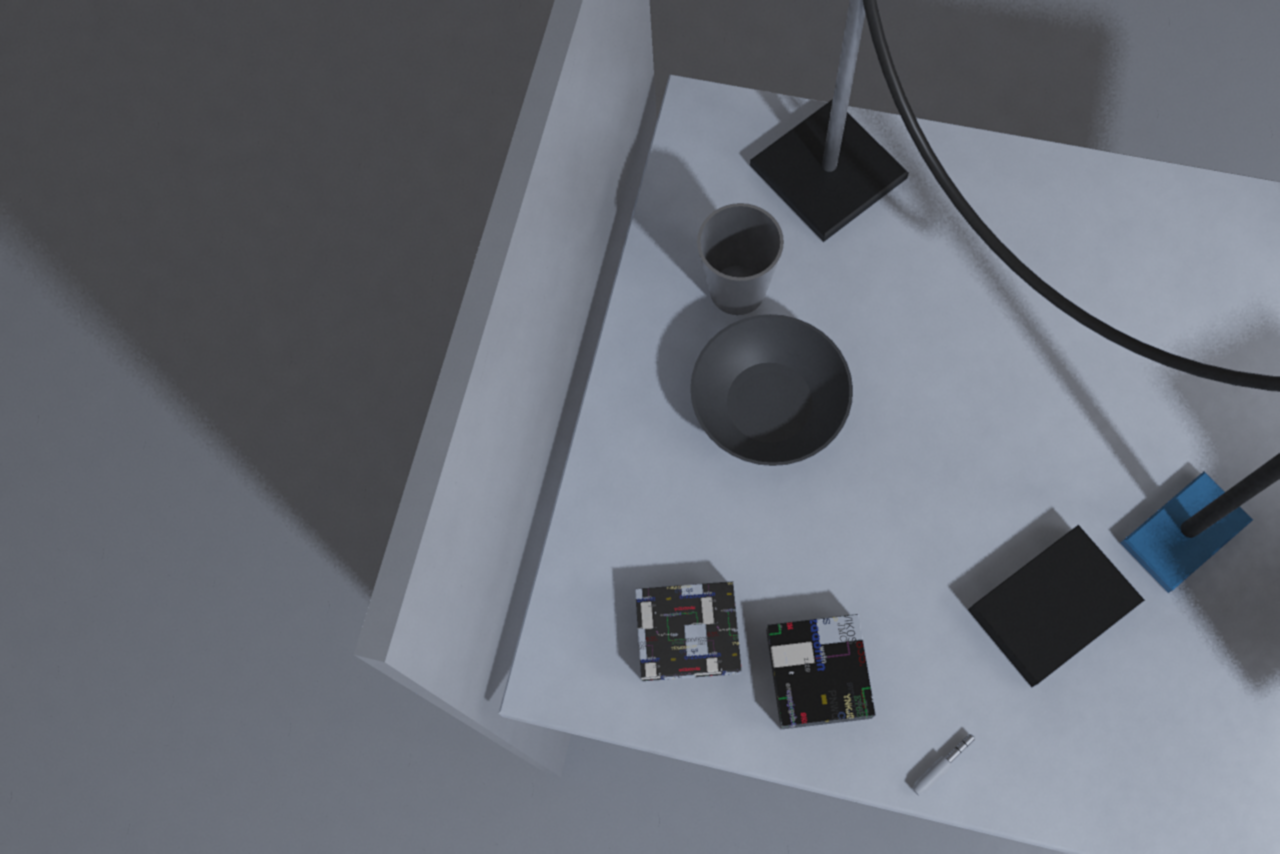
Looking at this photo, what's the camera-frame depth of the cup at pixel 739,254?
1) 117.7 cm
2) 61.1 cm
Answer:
1
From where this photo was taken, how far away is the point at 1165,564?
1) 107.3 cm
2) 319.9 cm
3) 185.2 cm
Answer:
1
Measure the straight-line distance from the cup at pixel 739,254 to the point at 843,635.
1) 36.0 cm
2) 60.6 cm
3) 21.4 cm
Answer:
1
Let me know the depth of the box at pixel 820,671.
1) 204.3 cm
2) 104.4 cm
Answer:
2
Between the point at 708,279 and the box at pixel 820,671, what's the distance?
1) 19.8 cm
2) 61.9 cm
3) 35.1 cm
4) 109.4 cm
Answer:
3
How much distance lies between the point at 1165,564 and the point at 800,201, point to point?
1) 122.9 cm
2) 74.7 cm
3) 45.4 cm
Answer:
3
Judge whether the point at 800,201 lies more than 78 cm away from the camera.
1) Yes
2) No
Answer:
1
